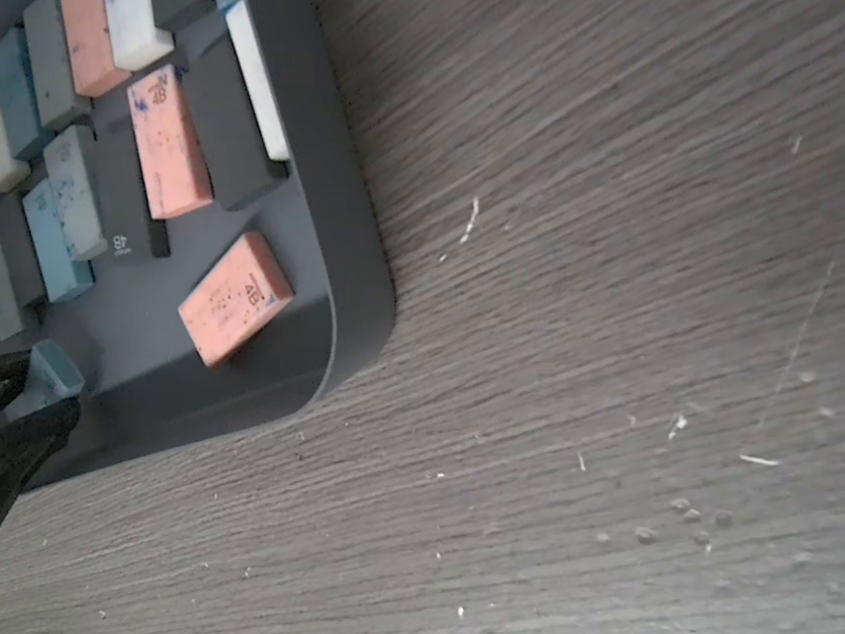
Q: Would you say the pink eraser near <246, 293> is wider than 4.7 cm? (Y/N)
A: N.
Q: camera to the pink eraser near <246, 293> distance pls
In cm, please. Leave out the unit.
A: 23.3
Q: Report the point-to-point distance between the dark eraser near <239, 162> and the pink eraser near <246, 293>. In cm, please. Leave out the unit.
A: 4.1
